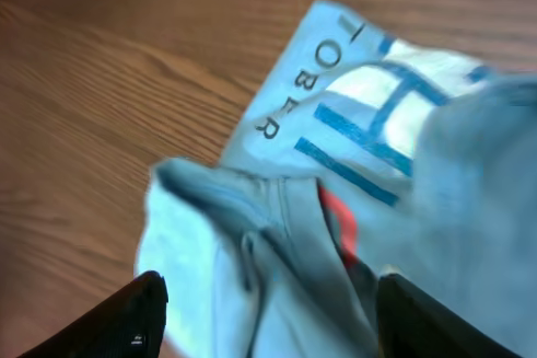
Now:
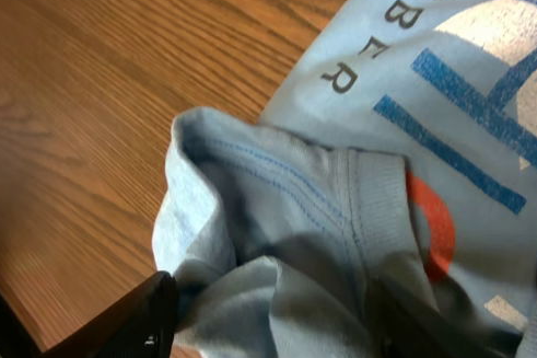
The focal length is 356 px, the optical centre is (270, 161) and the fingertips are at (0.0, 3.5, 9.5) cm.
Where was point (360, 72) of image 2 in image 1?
[281, 123]
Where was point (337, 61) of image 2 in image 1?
[266, 116]
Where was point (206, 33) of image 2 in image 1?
[169, 102]
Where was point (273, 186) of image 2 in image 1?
[228, 210]
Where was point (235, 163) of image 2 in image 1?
[200, 197]
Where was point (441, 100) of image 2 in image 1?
[337, 136]
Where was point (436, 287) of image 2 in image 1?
[349, 266]
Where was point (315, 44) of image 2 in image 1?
[252, 104]
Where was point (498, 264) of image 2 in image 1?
[385, 242]
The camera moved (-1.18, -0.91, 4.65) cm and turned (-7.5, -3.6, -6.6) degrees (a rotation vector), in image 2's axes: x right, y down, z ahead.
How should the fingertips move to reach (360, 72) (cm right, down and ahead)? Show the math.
In image 1: (281, 123)
Lens distortion: small
With the camera's turn undone = (281, 123) rotated by (7.5, 3.6, 6.6) degrees = (311, 78)
Parallax in x = 311 - 360 = -49 px
Pixels from centre = 311 - 270 = 41 px
Depth = (focal length × move right - pixels from centre × move ahead) / parallax = (356 × (-1.18) - 41 × 4.65) / (-49) = (-420.08 - 190.65) / (-49) = -610.73 / (-49) = 12.5 cm
Right of the camera = (x - centre x) × depth / focal length = (360 - 270) × 12.5 / 356 = 3.2 cm
Down from the camera = (y - centre y) × depth / focal length = (72 - 161) × 12.5 / 356 = -3.1 cm
From the fingertips = (right, down, depth) - fingertips = (3.2, -3.1, 12.5) - (0.0, 3.5, 9.5) = (3.2, -6.6, 3.0) cm
If I closed now, would that point be between the fingertips? no
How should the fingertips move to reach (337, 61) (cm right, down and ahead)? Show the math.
In image 1: (266, 116)
Lens distortion: small
With the camera's turn undone = (266, 116) rotated by (7.5, 3.6, 6.6) degrees = (297, 69)
Parallax in x = 297 - 337 = -40 px
Pixels from centre = 297 - 270 = 27 px
Depth = (focal length × move right - pixels from centre × move ahead) / parallax = (356 × (-1.18) - 27 × 4.65) / (-40) = (-420.08 - 125.55) / (-40) = -545.63 / (-40) = 13.6 cm
Right of the camera = (x - centre x) × depth / focal length = (337 - 270) × 13.6 / 356 = 2.6 cm
Down from the camera = (y - centre y) × depth / focal length = (61 - 161) × 13.6 / 356 = -3.8 cm
From the fingertips = (right, down, depth) - fingertips = (2.6, -3.8, 13.6) - (0.0, 3.5, 9.5) = (2.6, -7.3, 4.1) cm
If I closed now, would that point be between the fingertips? no
